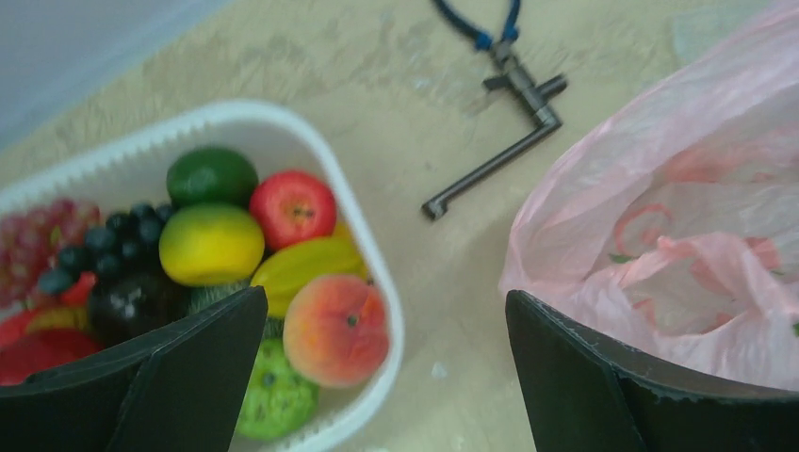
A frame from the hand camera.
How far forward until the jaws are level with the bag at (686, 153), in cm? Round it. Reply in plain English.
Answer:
Along the tool axis, the bag at (686, 153) sits beyond the tool tip by 14 cm.
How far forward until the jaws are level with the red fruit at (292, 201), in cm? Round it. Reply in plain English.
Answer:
Along the tool axis, the red fruit at (292, 201) sits beyond the tool tip by 17 cm.
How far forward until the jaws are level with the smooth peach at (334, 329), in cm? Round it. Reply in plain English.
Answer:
Along the tool axis, the smooth peach at (334, 329) sits beyond the tool tip by 5 cm.
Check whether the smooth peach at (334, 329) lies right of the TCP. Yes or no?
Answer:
No
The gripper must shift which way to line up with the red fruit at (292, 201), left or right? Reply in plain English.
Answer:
The side of the gripper that the red fruit at (292, 201) is on is the left.
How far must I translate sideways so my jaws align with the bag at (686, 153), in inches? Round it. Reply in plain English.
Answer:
The side offset from the fingertips to the bag at (686, 153) works out to 8 in right.
